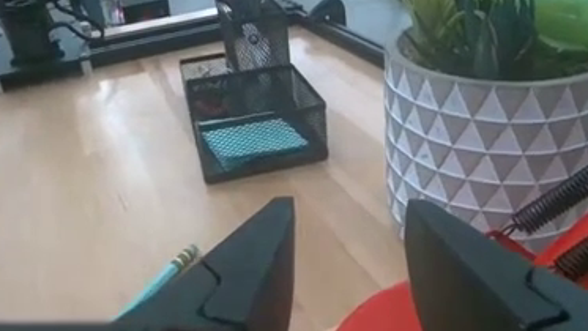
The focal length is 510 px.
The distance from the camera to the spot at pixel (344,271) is 0.313m.
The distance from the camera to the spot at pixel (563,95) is 0.229m.
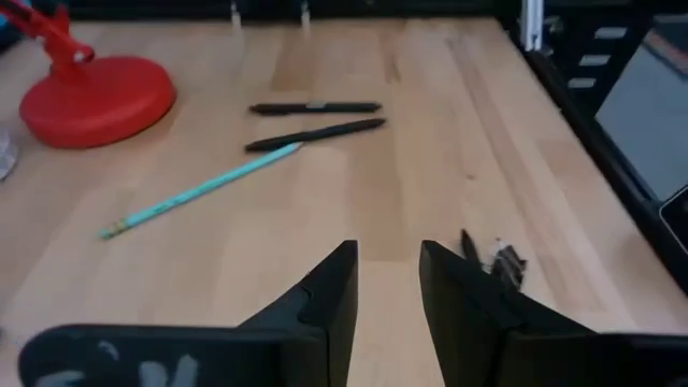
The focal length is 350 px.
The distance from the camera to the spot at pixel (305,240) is 0.284m.
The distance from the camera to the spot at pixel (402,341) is 0.232m.
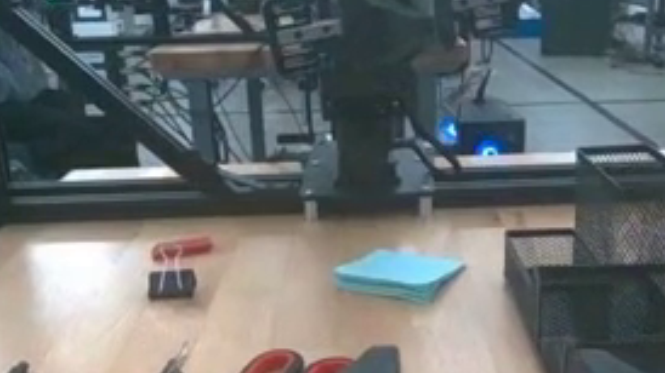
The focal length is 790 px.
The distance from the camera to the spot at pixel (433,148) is 0.815m.
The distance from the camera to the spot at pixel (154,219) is 0.742m.
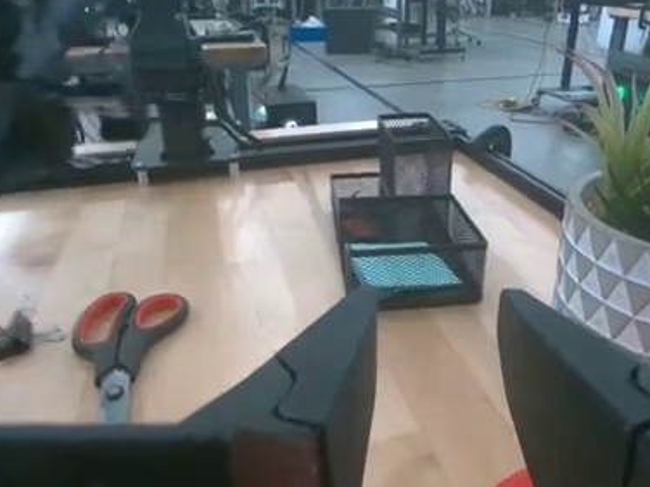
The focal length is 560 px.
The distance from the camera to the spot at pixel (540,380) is 0.081m.
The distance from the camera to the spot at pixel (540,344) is 0.081m.
